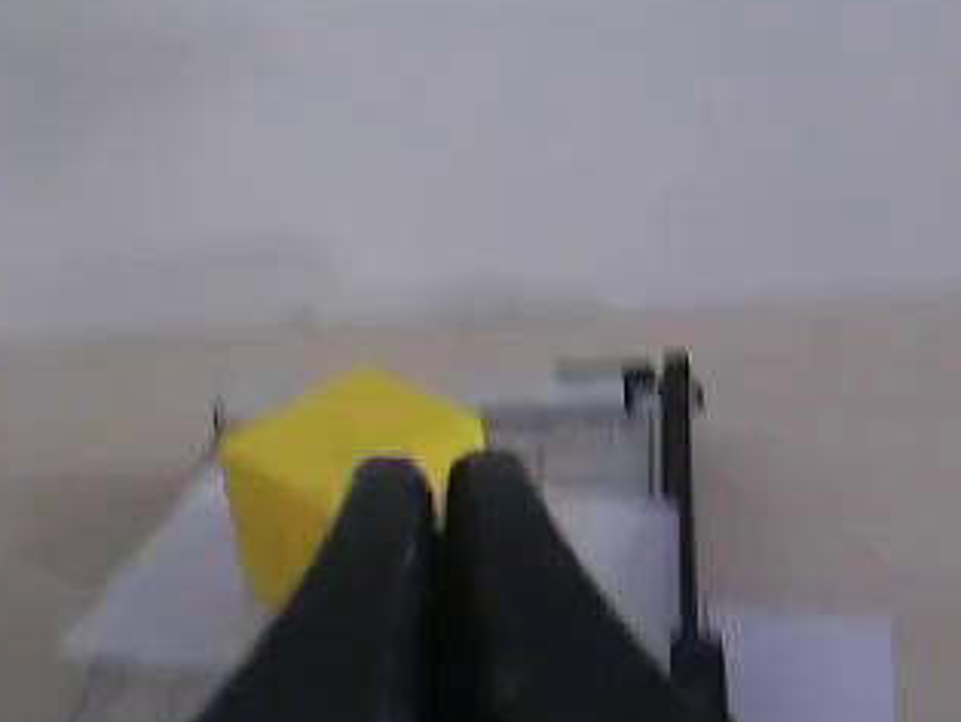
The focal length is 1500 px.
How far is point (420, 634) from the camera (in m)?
0.091
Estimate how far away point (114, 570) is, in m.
0.589
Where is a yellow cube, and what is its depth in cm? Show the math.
Position in the image: (289, 460)
Edge pixels: (236, 530), (439, 399)
Span in the image = √((439 - 236)² + (530 - 399)²) = 242 px
Real span ≈ 7.6 cm
Distance from the camera = focal length × real span / span in the image = 1500 × 7.6 / 242 = 47.1 cm
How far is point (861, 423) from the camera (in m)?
0.621
